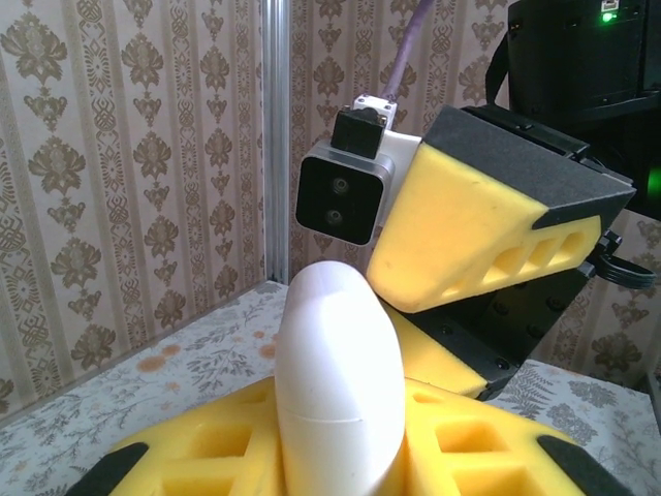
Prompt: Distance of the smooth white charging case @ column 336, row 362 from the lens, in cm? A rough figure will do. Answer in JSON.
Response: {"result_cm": 6}

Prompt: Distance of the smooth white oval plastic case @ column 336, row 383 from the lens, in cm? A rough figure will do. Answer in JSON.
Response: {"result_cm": 6}

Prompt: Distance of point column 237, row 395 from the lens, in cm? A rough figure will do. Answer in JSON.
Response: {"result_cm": 8}

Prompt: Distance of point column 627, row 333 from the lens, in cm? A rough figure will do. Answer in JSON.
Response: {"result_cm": 63}

